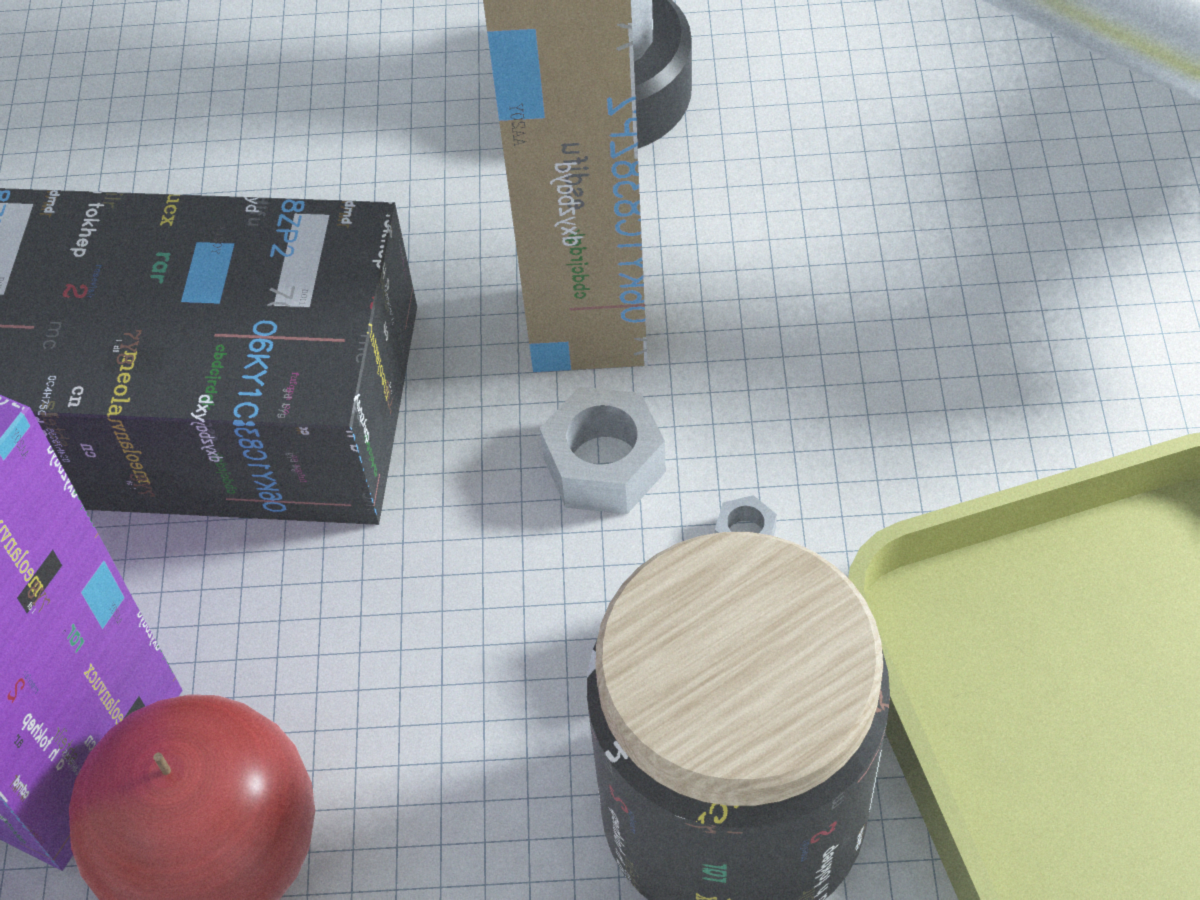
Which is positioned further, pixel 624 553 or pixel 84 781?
pixel 624 553

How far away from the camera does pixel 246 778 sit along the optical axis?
0.541 meters

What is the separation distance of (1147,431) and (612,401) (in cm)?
19.2

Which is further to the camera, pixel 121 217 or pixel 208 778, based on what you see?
pixel 121 217

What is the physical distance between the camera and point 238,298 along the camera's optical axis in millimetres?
637

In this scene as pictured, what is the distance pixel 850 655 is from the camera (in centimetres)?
49.9

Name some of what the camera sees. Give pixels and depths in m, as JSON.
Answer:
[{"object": "jar", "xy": [737, 721], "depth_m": 0.490}]

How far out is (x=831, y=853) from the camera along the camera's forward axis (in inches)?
21.14

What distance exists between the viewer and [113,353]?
62.7 centimetres

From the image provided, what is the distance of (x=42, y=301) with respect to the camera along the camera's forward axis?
64.1cm

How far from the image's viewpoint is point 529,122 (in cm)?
57.8

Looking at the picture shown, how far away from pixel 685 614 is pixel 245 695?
0.187 meters

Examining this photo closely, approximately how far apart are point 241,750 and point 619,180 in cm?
21.6

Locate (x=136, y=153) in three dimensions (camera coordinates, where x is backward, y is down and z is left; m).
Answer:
(-0.761, -0.121, 0.190)

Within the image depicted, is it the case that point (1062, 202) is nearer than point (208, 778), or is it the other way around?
point (208, 778)

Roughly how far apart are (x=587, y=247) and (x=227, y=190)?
190 millimetres

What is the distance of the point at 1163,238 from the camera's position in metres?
0.711

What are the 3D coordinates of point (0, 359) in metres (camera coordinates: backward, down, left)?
(-0.628, -0.031, 0.203)
